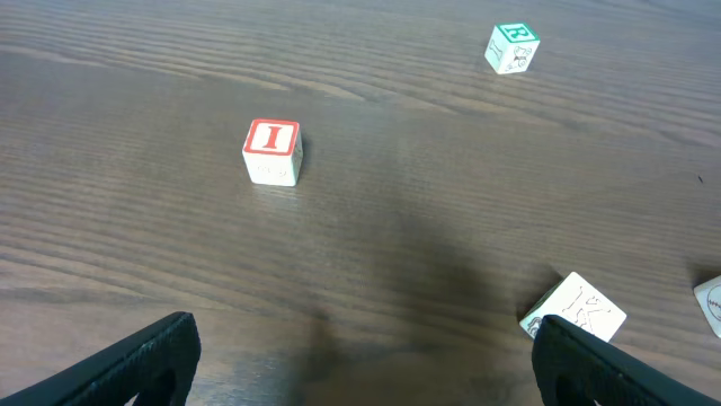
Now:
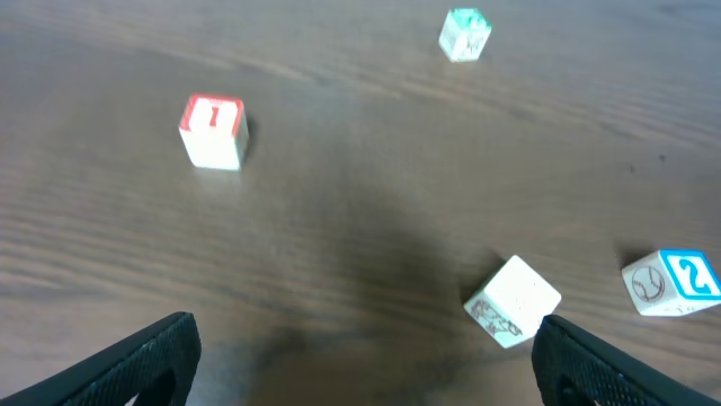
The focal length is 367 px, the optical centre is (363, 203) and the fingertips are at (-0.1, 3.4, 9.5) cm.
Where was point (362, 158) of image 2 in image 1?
[411, 173]
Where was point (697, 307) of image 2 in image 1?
out of view
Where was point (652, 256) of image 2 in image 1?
out of view
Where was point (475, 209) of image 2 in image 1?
[529, 223]
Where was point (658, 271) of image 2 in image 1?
out of view
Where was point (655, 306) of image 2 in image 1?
out of view
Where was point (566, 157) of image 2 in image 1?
[624, 168]
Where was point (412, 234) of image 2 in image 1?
[463, 248]
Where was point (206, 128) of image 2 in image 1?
[266, 149]
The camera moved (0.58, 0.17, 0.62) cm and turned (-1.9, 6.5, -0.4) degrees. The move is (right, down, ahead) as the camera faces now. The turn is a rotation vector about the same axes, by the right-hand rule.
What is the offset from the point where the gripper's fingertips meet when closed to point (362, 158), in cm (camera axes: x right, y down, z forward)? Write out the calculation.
In image 1: (411, 173)
Lens distortion: small
Corrected for the turn = (411, 173) rotated by (1.9, -6.5, 0.4) degrees = (369, 161)
Shift in x = 369 − 362 = 7 px, too small to triangulate
Estimated depth ≈ 25.2 cm
Right of the camera = (x − centre x) × depth / focal length = (362 − 363) × 25.2 / 367 = -0.1 cm
Down from the camera = (y − centre y) × depth / focal length = (158 − 203) × 25.2 / 367 = -3.1 cm
Offset = (right, down, depth) − fingertips = (-0.1, -3.1, 25.2) − (-0.1, 3.4, 9.5) = (0.0, -6.5, 15.7) cm
Is that point where the fingertips would close? no
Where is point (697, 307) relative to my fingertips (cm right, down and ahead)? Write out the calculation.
In image 1: out of view, so can't triangulate
Estimated depth ≈ 20.0 cm
Right of the camera ≈ 18.5 cm
Down from the camera ≈ 5.7 cm
Offset = (right, down, depth) − fingertips = (18.5, 5.7, 20.0) − (-0.1, 3.4, 9.5) = (18.6, 2.3, 10.5) cm
Is that point where the fingertips would close? no
